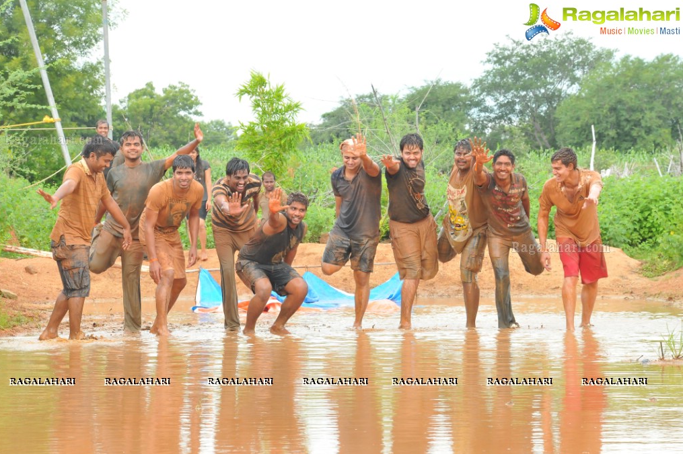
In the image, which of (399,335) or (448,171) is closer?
(399,335)

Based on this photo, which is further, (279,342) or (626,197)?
(626,197)

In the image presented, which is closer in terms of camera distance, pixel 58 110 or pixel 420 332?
pixel 420 332

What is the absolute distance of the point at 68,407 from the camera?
4795 mm

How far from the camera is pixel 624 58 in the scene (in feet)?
136

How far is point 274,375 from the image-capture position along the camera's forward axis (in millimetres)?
5812

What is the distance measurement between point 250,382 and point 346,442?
1.65 metres

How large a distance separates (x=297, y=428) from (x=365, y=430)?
1.13ft

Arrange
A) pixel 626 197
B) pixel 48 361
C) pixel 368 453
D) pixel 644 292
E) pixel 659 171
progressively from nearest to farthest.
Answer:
pixel 368 453 → pixel 48 361 → pixel 644 292 → pixel 626 197 → pixel 659 171

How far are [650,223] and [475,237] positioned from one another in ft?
28.1

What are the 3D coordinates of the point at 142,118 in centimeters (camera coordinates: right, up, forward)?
(-1025, 559, 4487)

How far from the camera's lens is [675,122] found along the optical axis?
3858cm

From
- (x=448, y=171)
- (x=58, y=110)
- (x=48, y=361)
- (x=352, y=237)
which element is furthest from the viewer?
(x=58, y=110)

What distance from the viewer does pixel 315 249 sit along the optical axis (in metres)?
15.4

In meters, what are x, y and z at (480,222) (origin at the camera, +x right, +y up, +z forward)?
(1.44, 0.04, 9.00)

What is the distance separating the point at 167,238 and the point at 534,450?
5.40 m

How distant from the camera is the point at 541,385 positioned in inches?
209

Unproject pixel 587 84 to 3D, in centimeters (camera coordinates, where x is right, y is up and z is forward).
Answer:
(1154, 669, 4076)

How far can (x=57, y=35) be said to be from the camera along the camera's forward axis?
34963mm

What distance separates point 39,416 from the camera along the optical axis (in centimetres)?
458

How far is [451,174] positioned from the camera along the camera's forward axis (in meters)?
9.20

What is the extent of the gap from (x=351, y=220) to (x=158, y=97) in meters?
40.4

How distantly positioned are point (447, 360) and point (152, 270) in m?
3.27
